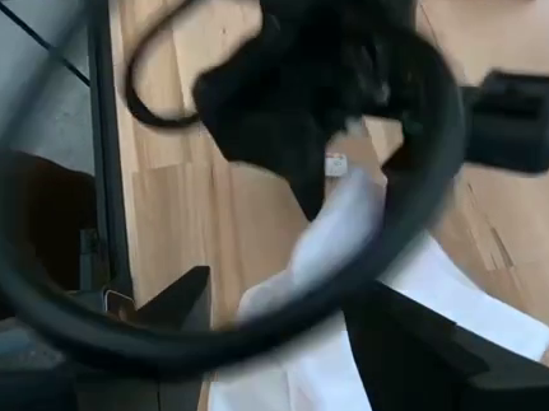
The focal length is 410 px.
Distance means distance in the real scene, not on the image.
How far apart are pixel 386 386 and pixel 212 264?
19.9cm

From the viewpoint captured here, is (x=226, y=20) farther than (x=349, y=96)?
Yes

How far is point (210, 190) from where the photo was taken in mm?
292

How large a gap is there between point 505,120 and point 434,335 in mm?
108

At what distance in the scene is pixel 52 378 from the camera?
0.108ft

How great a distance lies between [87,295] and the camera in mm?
208

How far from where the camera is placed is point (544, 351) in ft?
0.84

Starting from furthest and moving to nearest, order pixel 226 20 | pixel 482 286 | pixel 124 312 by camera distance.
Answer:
pixel 226 20
pixel 482 286
pixel 124 312

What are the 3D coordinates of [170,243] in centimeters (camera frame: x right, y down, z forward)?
(-7.2, 2.6, 27.7)

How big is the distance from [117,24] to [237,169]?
0.18m

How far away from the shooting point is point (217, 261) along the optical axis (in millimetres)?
273

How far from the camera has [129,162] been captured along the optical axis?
300 millimetres

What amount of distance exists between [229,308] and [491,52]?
11.22 inches

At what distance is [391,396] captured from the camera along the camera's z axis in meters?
0.08

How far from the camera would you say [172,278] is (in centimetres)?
26.8

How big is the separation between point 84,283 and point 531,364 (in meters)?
0.22

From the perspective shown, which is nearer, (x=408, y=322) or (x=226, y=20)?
(x=408, y=322)

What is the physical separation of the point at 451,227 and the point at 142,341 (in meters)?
0.26

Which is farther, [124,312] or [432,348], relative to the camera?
[124,312]

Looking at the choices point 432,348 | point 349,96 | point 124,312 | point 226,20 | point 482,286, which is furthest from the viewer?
point 226,20

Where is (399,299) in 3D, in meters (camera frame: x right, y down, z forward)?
(0.026, 0.020, 0.088)

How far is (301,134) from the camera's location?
14.8 centimetres

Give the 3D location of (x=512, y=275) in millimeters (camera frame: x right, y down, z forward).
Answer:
(151, 45, 274)
